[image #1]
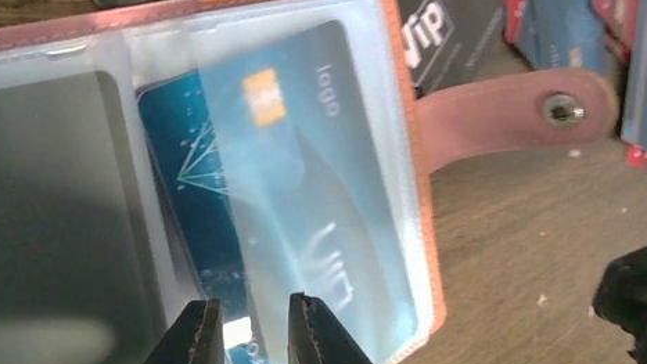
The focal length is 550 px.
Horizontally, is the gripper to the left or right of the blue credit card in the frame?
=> Left.
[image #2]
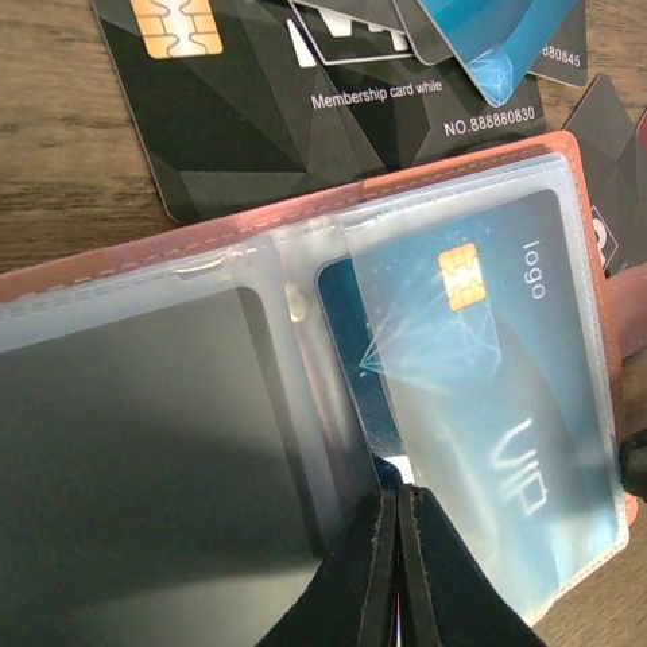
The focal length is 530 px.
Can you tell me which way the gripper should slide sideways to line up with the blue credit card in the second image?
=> Right.
